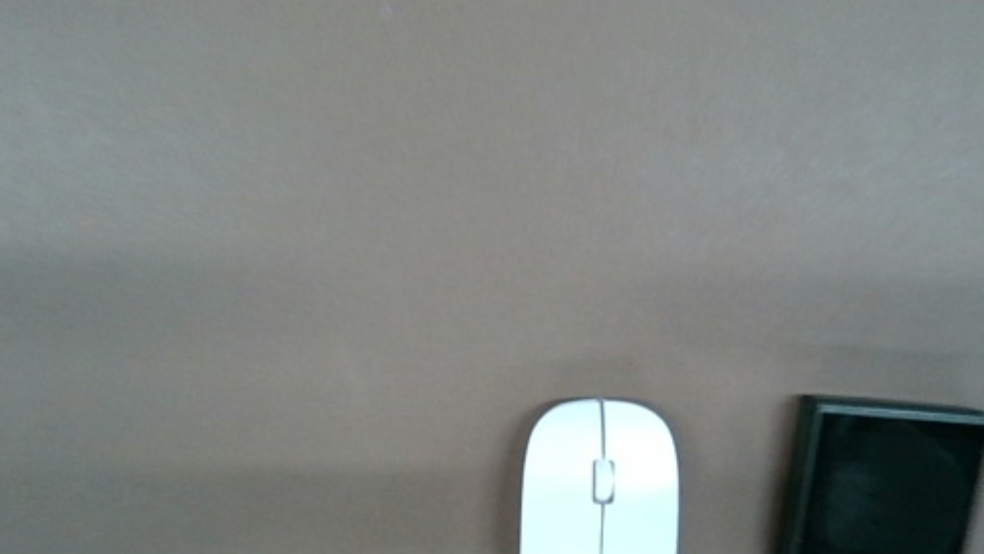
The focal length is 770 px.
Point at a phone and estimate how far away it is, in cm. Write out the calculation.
Location: (881, 503)
Endpoints: (785, 493), (971, 521)
Apparent size = sqrt((971 - 785)^2 + (521 - 493)^2) = 188 px
Physical size: about 7.4 cm
Depth = focal length * physical size / apparent size = 770 * 7.4 / 188 = 30.3 cm
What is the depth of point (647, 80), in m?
0.268
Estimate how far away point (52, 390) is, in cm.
26.7
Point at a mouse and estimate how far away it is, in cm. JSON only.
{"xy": [598, 537], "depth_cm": 27.1}
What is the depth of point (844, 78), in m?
0.274
